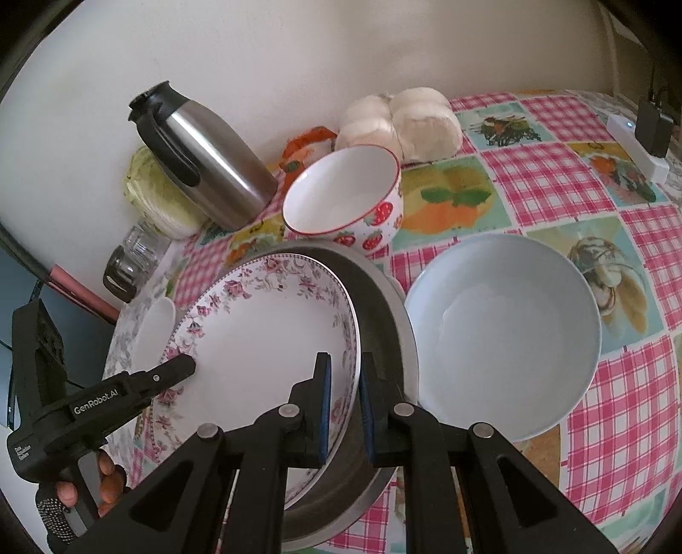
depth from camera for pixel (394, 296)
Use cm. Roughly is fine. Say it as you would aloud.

Fourteen centimetres.

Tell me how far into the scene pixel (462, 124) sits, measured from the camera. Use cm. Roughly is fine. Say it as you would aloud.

Twenty-eight centimetres.

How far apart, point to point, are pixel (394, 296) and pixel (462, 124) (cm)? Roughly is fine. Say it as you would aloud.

Thirty-one centimetres.

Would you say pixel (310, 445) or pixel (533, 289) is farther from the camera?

Pixel (533, 289).

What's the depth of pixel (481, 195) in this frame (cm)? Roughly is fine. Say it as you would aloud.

Twenty-one centimetres.

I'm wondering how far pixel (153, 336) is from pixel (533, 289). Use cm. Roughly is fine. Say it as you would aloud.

Forty-two centimetres.

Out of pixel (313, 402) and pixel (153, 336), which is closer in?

Pixel (313, 402).

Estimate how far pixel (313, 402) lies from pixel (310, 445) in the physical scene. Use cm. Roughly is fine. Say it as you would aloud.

Two centimetres.

